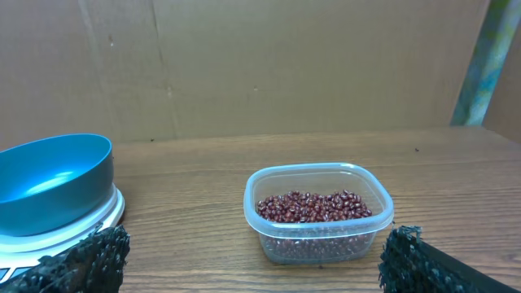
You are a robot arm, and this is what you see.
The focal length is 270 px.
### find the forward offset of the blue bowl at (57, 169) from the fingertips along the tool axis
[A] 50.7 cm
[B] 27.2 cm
B

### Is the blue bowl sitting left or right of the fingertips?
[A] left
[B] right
A

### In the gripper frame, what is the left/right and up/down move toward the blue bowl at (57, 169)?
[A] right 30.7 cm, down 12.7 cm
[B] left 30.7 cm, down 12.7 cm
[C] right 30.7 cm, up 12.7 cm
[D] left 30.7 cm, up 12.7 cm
B

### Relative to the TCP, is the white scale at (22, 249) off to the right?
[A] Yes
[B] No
B

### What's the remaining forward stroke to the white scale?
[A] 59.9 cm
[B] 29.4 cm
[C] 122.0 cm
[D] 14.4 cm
D

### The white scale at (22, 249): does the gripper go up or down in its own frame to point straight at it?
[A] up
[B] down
B

